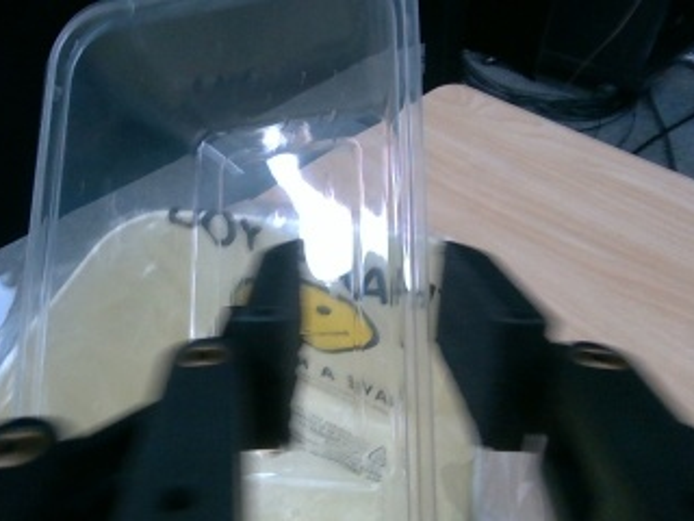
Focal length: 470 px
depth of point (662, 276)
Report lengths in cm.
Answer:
32.4 cm
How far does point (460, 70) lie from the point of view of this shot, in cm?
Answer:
140.3 cm
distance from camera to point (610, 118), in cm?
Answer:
142.3 cm
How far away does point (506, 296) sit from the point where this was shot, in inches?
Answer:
3.2 in
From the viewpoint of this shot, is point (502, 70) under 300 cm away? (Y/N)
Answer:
Y
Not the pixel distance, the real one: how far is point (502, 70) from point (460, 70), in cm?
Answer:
11.9 cm
